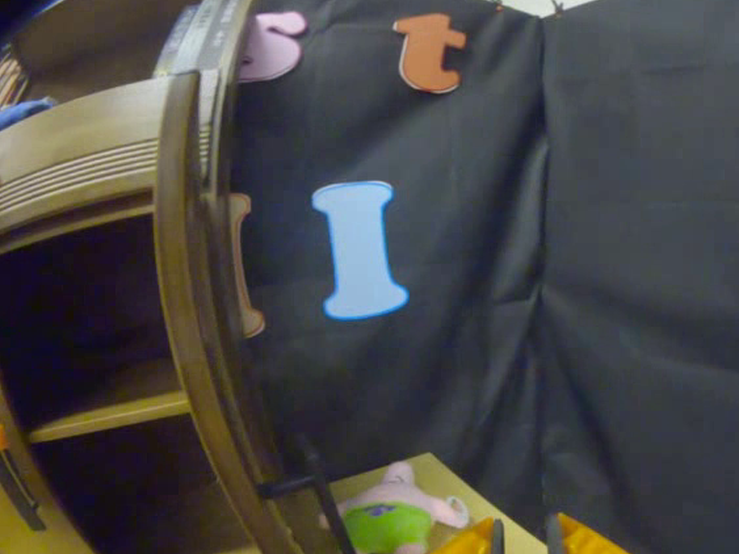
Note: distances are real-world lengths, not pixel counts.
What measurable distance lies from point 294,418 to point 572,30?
1210 millimetres

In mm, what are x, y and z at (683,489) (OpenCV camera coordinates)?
(608, 482, 568)

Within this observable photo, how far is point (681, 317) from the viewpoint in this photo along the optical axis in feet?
1.980

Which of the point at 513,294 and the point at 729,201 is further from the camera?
the point at 513,294

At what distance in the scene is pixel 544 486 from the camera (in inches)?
38.97

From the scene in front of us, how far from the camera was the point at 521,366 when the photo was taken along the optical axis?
0.970 meters

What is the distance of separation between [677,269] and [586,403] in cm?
44.2

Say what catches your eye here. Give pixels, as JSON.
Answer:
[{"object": "stuffed toy", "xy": [394, 517]}]

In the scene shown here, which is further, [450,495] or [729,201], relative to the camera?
[450,495]

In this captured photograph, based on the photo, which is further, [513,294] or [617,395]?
[513,294]

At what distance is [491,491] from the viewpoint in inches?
37.43

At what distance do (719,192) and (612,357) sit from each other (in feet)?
1.488

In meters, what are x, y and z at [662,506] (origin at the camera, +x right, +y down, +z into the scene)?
(0.602, 0.561, 0.614)

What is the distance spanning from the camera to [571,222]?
0.858 metres

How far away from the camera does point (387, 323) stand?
86.4 centimetres

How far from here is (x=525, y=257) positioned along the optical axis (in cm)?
93.3

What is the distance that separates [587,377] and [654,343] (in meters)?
0.206

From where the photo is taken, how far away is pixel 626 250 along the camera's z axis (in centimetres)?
72.3
